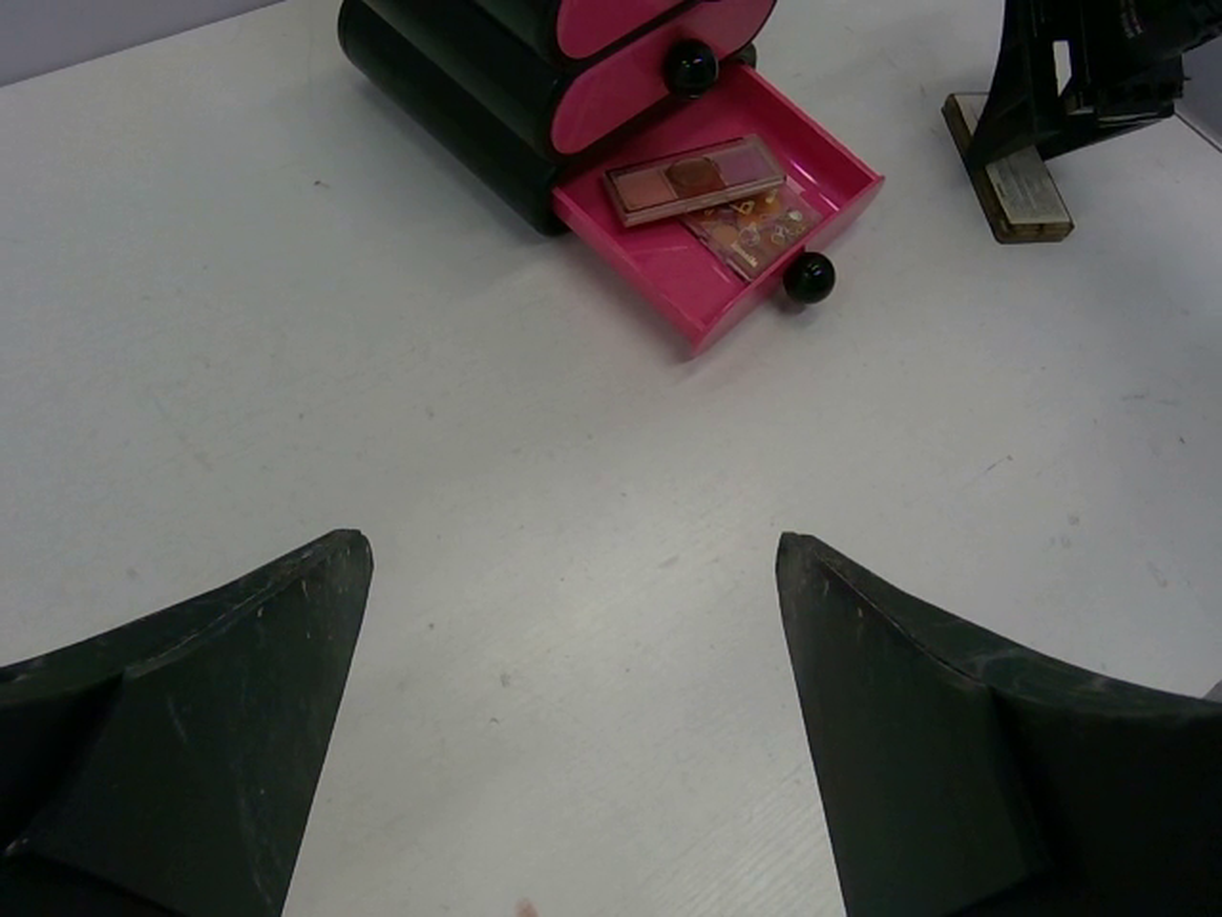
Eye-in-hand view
Need to know how long the palette located at x=697, y=180 is before moving on. Use millimeters. Return JSON. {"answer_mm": 107}
Please compute the straight-line distance between the palette located at x=697, y=180 and the bottom drawer located at x=663, y=258. Use millimeters. Return JSON. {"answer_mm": 52}
